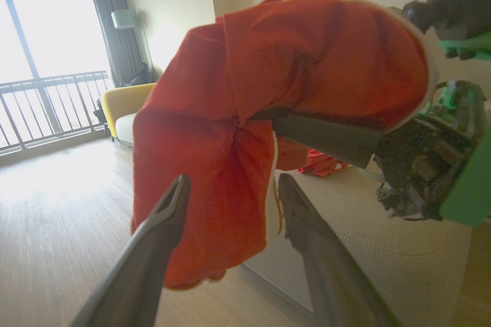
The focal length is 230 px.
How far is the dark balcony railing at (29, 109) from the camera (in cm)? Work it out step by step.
True span ≈ 74.4 cm
Endpoints: (25, 80), (35, 143)
Span in the image = √((35 - 25)² + (143 - 80)²) = 64 px
Distance from the camera = focal length · true span / span in the image = 230 · 74.4 / 64 = 267.4 cm
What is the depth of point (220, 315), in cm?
62.6
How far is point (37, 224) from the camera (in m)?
1.200
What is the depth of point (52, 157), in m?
2.466
